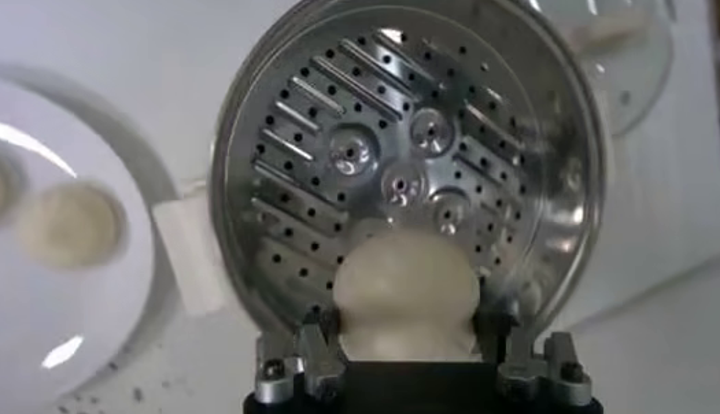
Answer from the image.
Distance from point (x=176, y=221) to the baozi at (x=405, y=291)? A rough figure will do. 6 inches
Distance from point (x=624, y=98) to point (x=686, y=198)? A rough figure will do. 7 inches
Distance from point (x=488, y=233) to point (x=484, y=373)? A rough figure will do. 9 inches
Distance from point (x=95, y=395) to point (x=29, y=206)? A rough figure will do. 8 inches
